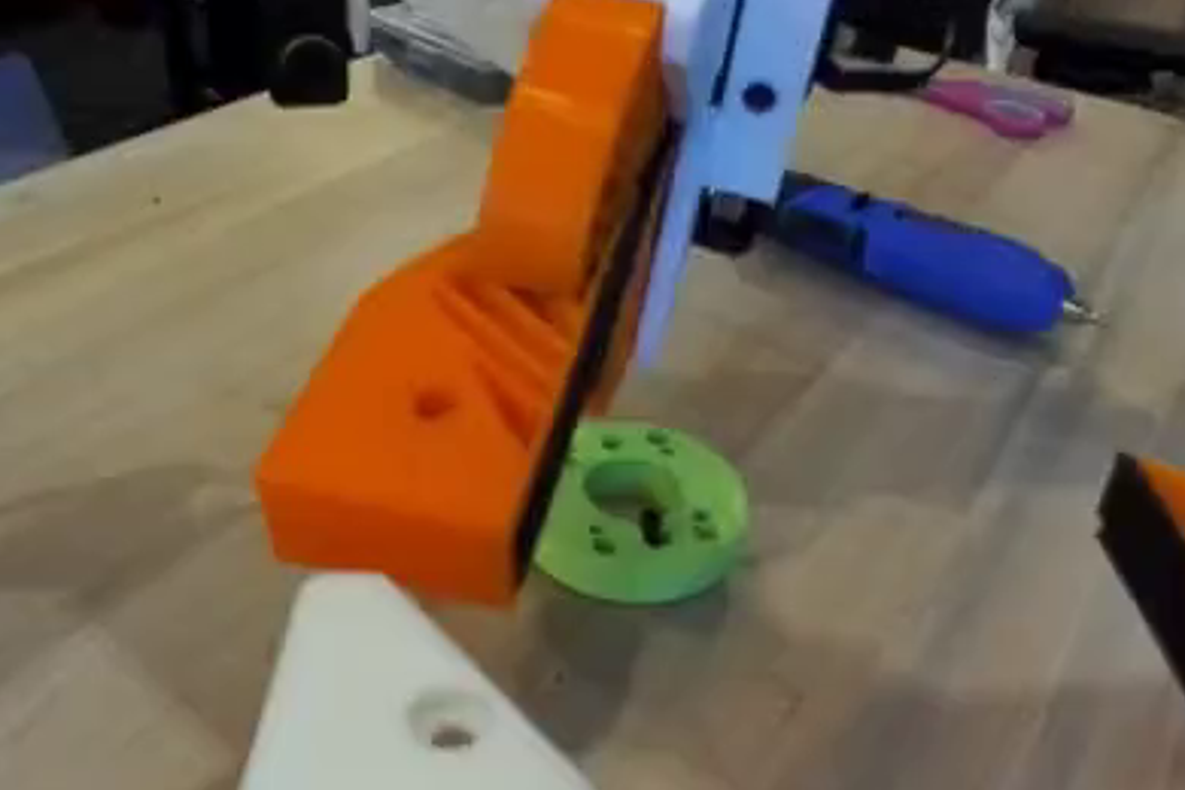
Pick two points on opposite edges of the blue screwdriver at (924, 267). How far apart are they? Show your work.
Real span ≈ 4.3 cm
Endpoints: (912, 301), (941, 221)
Apparent span = √((941 - 912)² + (301 - 221)²) = 85 px
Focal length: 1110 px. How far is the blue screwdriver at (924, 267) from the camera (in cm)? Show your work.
Distance = focal length × real span / apparent span = 1110 × 4.3 / 85 = 56.2 cm
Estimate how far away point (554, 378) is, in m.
0.166
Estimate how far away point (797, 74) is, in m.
0.252
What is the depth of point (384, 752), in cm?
10.1
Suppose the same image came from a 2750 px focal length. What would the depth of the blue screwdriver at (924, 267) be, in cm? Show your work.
Distance = focal length × real span / apparent span = 2750 × 4.3 / 85 = 139.1 cm
